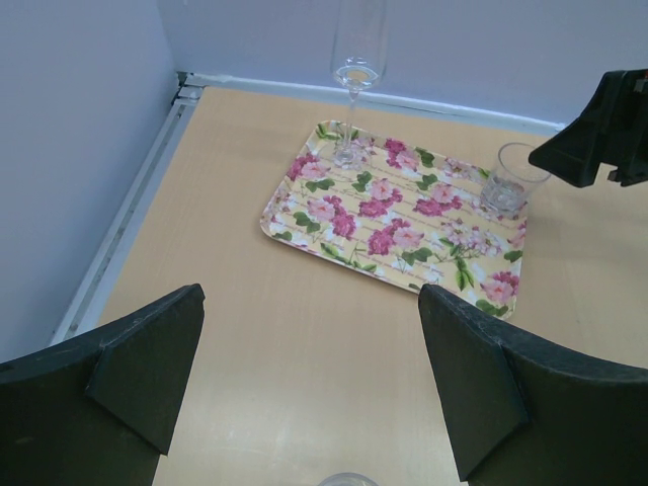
* **depth diff the point at (616, 190) - the flute at (351, 61):** 138 millimeters.
* **range to the point at (523, 100):** 601 millimeters.
* **deeper object, the point at (305, 119) vs the point at (629, 312):** The point at (305, 119).
* **distance from the flute at (351, 61) to the point at (629, 312):** 415 millimeters.
